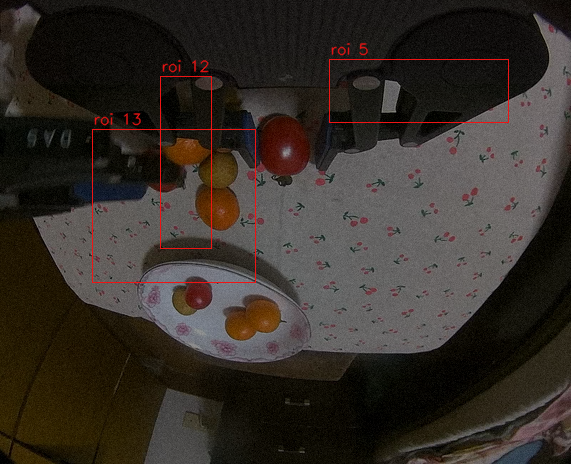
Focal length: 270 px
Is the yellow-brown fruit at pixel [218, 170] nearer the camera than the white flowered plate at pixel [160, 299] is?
yes

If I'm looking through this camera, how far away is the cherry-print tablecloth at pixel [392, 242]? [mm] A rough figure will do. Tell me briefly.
Close to 206 millimetres.

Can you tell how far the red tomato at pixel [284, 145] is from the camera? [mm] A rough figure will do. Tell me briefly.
Close to 135 millimetres.

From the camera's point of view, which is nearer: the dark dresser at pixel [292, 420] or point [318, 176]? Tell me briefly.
It's point [318, 176].

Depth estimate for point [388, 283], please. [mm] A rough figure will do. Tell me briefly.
Its depth is about 238 millimetres.

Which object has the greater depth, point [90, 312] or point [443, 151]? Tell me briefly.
Point [90, 312] is deeper.

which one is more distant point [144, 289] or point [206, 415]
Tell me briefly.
Point [206, 415], I'd say.

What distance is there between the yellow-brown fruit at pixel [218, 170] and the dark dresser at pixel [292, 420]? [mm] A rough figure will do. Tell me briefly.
I get 973 millimetres.

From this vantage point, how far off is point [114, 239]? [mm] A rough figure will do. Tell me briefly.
About 247 millimetres from the camera.

